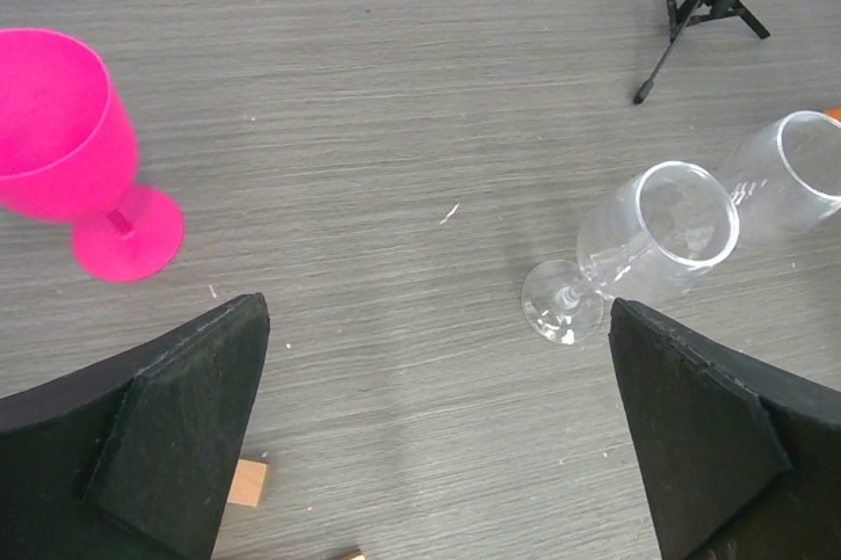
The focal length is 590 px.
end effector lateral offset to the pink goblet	23 centimeters to the left
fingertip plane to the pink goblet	17 centimeters
